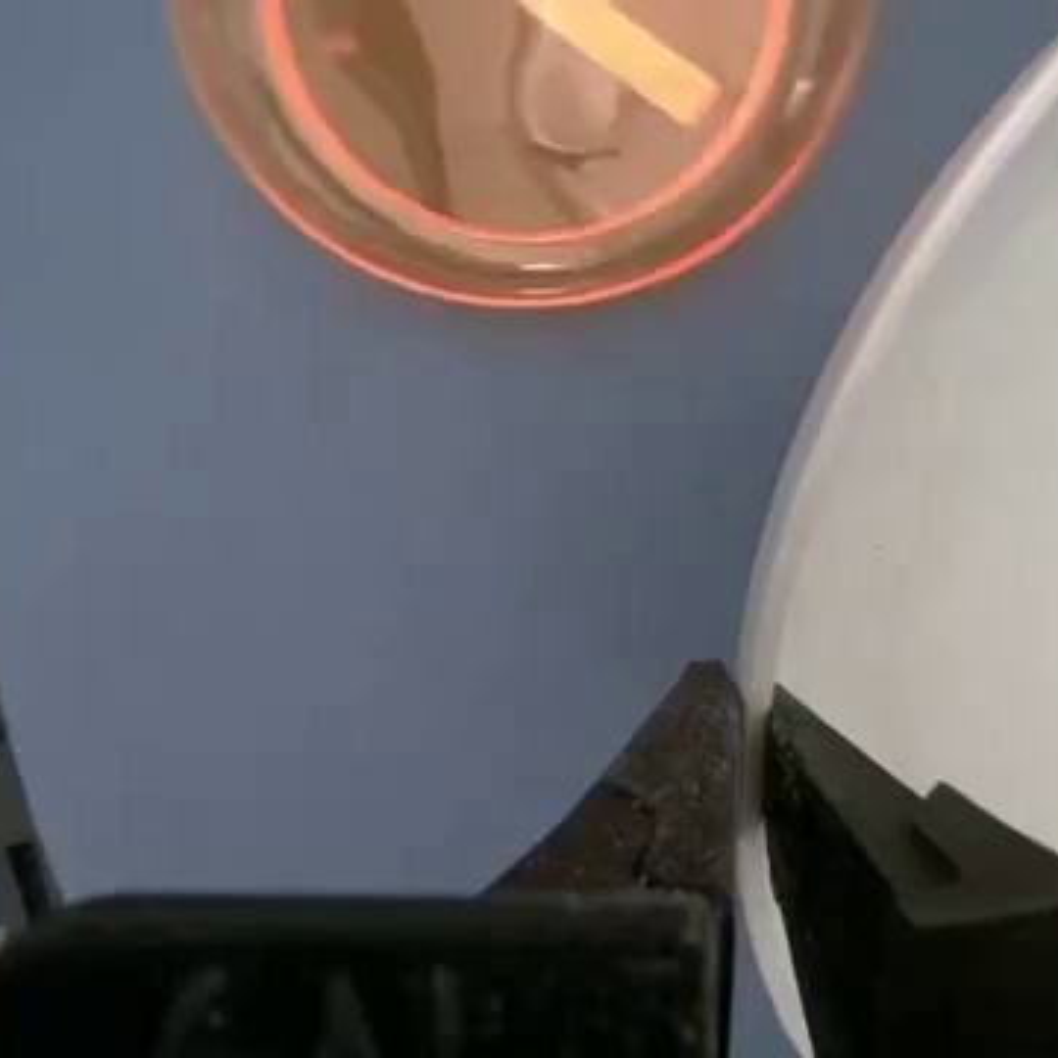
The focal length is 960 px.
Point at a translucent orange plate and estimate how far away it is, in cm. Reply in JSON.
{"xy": [524, 151], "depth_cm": 22.6}
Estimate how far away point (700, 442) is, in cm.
23.3
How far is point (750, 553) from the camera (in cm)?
23.4
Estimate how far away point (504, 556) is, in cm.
23.2
